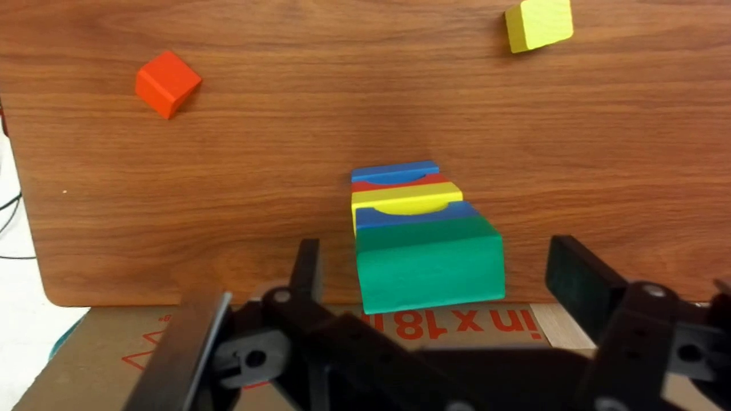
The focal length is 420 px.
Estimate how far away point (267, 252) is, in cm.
33.2
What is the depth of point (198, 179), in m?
0.316
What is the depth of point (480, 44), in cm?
28.9
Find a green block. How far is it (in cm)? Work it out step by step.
Location: (430, 263)
Opposite edges: (358, 272), (502, 256)
Span in pixels = sqrt((502 - 358)^2 + (272 - 256)^2) = 145 px
Actual span: about 6.0 cm
Distance from the camera = focal length * actual span / span in pixels = 420 * 6.0 / 145 = 17.4 cm
